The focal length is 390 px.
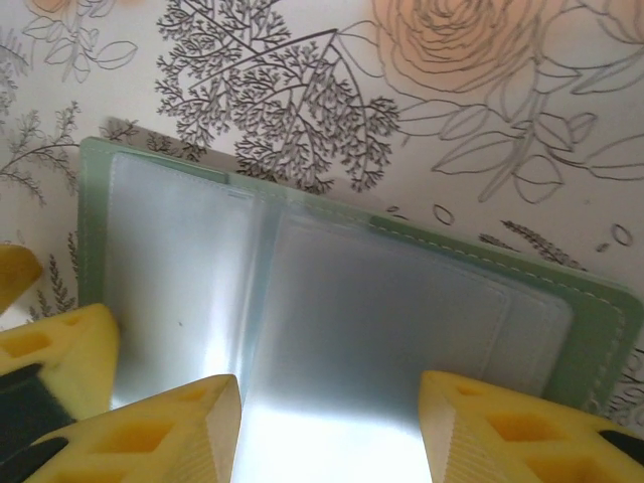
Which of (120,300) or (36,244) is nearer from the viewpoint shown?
(120,300)

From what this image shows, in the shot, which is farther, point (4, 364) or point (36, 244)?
point (36, 244)

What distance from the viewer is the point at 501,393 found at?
0.249 ft

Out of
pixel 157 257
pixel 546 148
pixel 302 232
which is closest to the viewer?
pixel 546 148

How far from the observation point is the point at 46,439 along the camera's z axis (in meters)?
0.06

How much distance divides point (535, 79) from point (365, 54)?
0.04 metres

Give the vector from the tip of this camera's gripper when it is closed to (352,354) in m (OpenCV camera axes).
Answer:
(0.006, -0.006, 0.010)

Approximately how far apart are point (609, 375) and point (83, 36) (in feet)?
0.60

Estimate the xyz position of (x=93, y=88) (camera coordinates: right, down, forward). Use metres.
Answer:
(-0.082, -0.054, 0.138)

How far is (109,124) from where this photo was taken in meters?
0.14

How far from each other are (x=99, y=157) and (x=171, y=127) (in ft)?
0.11

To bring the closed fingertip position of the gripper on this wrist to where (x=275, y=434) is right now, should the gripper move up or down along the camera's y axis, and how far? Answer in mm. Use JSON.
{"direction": "down", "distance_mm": 24}

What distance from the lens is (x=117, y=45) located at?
0.13m

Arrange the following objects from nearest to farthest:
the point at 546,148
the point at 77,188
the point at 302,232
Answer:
the point at 546,148
the point at 302,232
the point at 77,188

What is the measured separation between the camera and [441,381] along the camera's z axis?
3.24 inches

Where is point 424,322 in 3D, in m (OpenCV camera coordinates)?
(0.024, 0.020, 0.094)

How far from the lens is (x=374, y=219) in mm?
97

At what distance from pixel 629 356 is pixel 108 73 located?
16.8cm

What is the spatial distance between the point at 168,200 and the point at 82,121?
5.7cm

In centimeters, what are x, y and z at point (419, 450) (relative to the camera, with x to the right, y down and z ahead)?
(2.4, 5.4, 10.1)

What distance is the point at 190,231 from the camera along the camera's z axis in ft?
0.39

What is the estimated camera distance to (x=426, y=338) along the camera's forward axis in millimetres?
95

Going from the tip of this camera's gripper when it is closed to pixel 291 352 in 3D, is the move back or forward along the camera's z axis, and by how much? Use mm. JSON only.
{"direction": "forward", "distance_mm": 18}

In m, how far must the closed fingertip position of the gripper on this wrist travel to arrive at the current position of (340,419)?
0.02

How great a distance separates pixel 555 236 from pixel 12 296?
197 mm

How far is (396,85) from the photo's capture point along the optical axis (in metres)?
0.09
